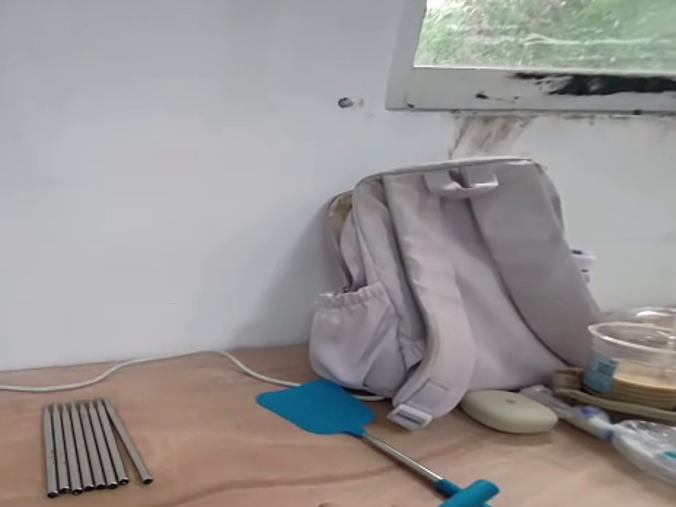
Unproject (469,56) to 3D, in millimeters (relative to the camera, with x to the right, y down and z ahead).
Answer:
(153, -352, 850)

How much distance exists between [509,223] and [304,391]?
13.94 inches

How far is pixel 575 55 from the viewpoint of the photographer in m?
0.955

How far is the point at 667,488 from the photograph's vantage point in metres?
0.525

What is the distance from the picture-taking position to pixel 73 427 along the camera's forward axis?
39.9 centimetres

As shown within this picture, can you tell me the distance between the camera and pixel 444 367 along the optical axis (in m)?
0.552

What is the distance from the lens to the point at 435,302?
59.9cm

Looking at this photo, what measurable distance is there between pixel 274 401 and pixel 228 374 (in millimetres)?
81

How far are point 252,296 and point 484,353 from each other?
0.287 m

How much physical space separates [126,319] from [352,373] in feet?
0.974

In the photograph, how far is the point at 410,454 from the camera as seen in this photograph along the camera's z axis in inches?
19.36

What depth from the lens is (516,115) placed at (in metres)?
0.865

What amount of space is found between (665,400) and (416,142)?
47.1 cm

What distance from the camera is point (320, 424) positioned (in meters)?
0.507

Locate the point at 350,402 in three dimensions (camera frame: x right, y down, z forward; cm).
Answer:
(1.8, 22.5, 56.8)

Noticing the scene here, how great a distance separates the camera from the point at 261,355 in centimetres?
68.2

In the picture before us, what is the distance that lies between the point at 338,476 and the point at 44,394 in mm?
330

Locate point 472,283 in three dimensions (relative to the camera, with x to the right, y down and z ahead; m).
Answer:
(0.148, 0.054, 0.693)
